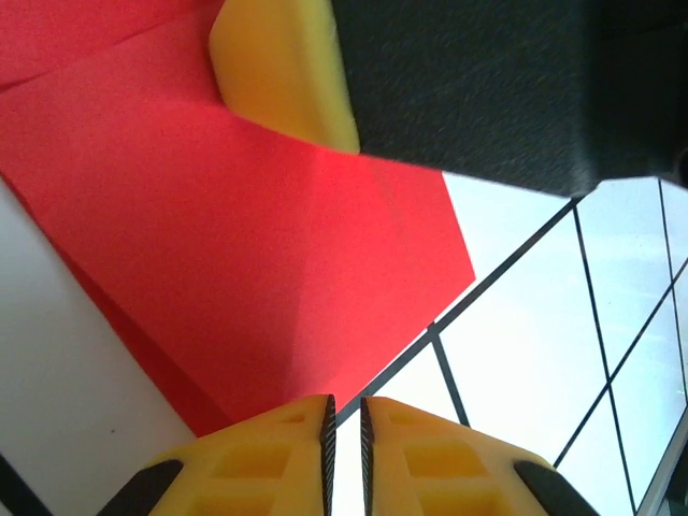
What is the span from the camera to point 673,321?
271mm

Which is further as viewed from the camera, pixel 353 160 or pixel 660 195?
pixel 660 195

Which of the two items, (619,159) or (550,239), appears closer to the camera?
(619,159)

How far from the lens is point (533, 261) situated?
0.166m

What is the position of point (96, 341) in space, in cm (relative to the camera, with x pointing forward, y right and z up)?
(7.8, -4.6, -1.5)

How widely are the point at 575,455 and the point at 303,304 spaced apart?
0.171 metres

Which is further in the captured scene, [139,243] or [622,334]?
[622,334]

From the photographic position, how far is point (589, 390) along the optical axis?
0.665 ft

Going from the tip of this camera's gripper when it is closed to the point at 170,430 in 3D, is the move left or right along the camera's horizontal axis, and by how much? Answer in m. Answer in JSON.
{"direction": "left", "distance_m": 0.037}

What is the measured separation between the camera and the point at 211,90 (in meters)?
0.088

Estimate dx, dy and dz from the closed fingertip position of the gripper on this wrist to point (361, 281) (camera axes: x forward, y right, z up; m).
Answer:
(0.021, 0.004, 0.029)

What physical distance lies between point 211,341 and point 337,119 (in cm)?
5.5

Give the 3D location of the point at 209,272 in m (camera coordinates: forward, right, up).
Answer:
(0.090, -0.028, -0.003)

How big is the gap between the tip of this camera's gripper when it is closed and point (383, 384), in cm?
3.0

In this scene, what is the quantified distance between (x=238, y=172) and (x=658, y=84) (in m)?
0.075

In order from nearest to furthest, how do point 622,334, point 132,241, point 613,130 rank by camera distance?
1. point 613,130
2. point 132,241
3. point 622,334

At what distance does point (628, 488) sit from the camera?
9.38 inches

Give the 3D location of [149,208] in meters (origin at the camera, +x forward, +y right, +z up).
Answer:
(0.082, -0.037, 0.010)

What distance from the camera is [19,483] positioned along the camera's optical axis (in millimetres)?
72

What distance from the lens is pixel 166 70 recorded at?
3.25 inches

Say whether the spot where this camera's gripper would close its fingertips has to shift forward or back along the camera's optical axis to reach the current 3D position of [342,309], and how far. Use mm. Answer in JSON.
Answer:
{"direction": "forward", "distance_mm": 18}

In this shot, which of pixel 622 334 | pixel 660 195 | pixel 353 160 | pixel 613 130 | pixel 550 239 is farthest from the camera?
pixel 660 195

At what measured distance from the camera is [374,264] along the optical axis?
11.7 cm

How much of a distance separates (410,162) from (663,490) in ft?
1.099

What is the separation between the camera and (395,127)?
61 millimetres

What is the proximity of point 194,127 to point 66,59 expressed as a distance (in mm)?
23
